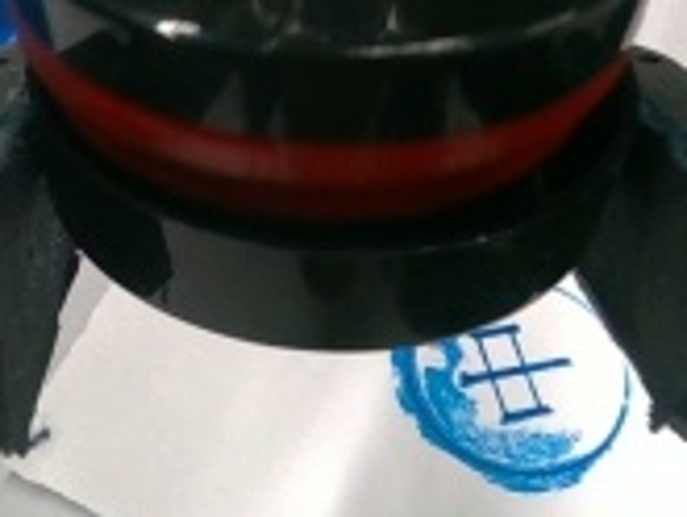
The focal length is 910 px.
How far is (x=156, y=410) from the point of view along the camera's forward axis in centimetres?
16.3

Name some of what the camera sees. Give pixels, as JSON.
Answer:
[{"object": "red band", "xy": [331, 177]}]

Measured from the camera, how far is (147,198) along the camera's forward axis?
0.069 m

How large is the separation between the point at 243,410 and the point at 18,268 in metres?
0.088

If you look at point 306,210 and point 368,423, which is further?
point 368,423

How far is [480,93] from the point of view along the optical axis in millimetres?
62

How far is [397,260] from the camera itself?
68 mm

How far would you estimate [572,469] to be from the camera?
16.0 centimetres

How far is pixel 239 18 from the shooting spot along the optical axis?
0.059 metres

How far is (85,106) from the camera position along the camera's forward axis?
6.7cm

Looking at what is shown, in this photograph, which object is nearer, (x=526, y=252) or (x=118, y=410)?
(x=526, y=252)

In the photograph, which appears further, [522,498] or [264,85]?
[522,498]

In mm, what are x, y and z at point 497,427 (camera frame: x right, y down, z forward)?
(26, 29, 163)

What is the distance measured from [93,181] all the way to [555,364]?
118 mm

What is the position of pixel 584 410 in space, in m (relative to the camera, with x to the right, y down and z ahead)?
(0.042, 0.026, 0.166)

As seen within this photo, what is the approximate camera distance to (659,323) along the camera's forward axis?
86mm
